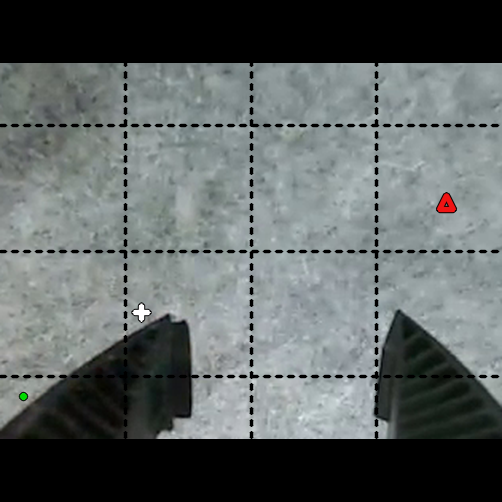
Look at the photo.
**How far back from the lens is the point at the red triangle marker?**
15.2 cm.

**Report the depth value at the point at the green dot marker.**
17.1 cm.

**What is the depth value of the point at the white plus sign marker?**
16.2 cm.

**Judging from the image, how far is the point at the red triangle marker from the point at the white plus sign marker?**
7.1 cm.

